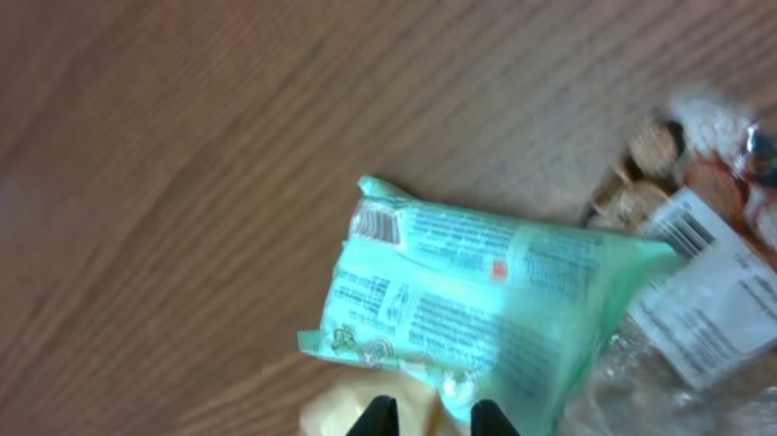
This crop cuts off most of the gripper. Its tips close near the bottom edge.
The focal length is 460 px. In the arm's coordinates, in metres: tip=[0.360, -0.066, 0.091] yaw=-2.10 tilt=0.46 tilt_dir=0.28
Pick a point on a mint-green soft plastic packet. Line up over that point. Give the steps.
Mint-green soft plastic packet: at (472, 306)
Where the gripper would land: (508, 331)
Offset right in the image ≈ -0.013 m
Offset up in the image ≈ 0.007 m
Image right, in the arm's axes = (cos(yaw), sin(yaw)) = (cos(-2.10), sin(-2.10)) = (-0.505, -0.863)
Image up, in the arm's axes = (-sin(yaw), cos(yaw)) = (0.863, -0.505)
Move = offset right * image right + offset up * image up = -0.013 * (-0.505, -0.863) + 0.007 * (0.863, -0.505) = (0.013, 0.008) m
Goal = tip + move = (0.360, -0.066) + (0.013, 0.008) = (0.373, -0.058) m
Distance to move = sqrt(0.013^2 + 0.008^2) = 0.015 m
Lined up before the move (within 0.02 m)? 0.015 < 0.02, so yes
